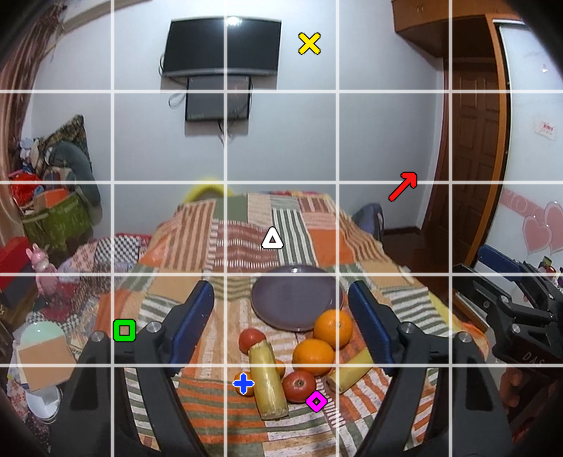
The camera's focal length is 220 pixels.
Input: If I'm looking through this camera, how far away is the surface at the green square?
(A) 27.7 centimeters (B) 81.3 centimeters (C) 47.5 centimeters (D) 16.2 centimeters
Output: A
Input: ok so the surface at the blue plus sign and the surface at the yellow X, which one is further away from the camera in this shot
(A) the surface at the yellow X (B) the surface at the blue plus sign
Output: A
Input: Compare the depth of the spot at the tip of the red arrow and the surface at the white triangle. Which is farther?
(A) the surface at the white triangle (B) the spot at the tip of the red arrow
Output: B
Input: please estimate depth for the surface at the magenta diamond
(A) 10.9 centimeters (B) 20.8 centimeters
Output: B
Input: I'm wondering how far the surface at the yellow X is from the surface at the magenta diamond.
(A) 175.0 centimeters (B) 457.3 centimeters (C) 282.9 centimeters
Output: A
